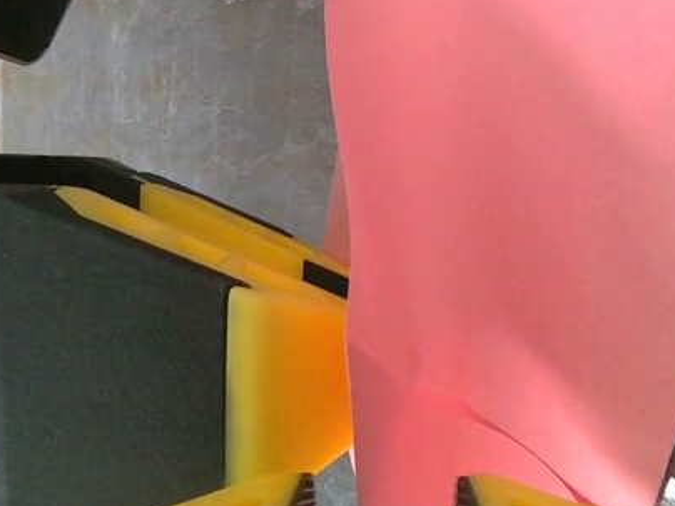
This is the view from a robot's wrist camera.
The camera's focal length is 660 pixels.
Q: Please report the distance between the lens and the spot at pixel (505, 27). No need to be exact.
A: ~11 cm
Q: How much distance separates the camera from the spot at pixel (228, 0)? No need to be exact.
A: ~20 cm
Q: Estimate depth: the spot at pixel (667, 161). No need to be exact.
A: ~9 cm
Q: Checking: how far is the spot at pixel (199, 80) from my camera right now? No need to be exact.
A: ~22 cm
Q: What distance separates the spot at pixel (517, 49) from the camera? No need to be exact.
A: ~11 cm
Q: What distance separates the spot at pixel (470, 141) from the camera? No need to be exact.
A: ~12 cm
